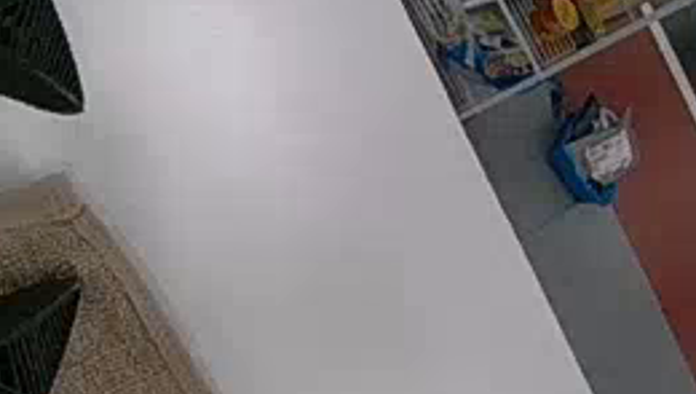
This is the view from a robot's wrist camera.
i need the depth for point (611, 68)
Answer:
219.1 centimetres
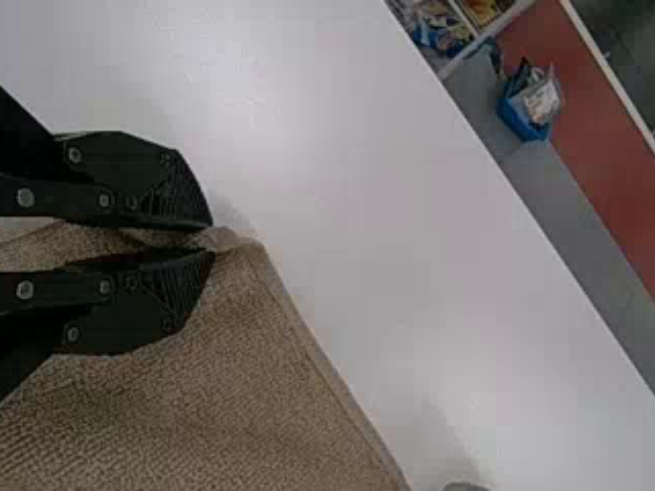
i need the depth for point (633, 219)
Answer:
195.9 centimetres
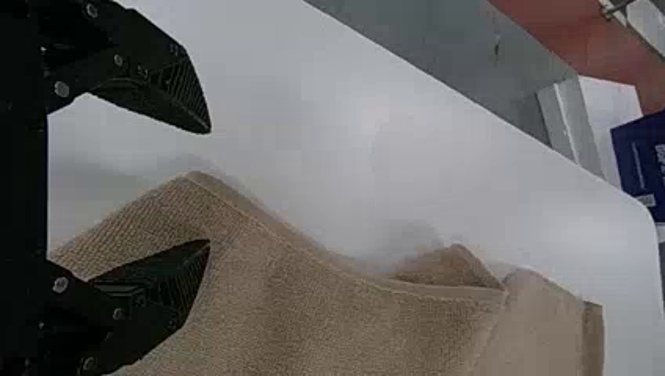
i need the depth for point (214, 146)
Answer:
23.5 centimetres
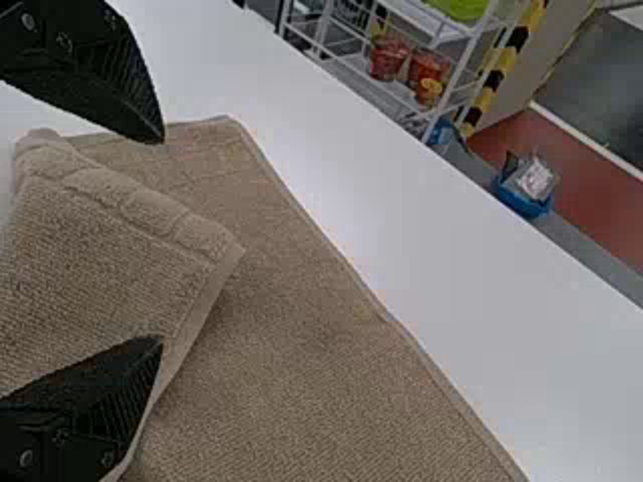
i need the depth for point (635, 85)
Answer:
347.5 centimetres
